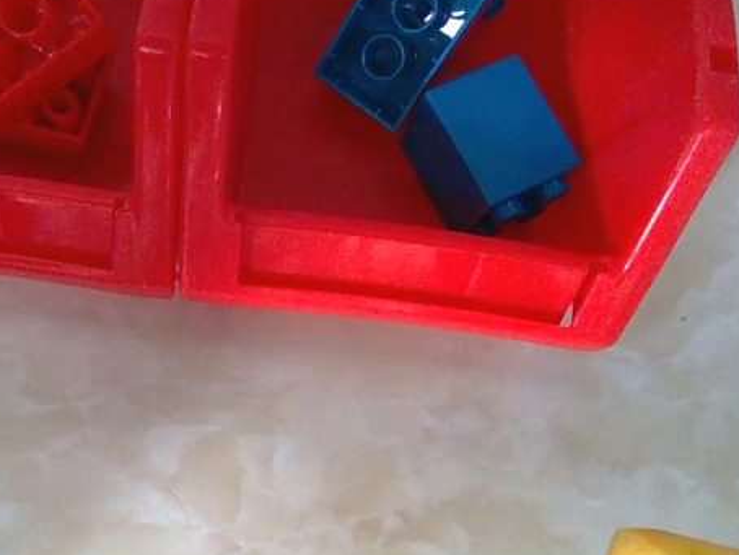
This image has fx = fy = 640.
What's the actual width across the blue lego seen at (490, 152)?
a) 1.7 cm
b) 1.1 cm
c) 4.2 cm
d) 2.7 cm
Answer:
c)
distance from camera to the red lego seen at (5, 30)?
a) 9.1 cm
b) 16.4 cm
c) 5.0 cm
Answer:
b)
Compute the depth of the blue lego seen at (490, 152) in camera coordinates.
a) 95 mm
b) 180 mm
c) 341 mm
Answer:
b)
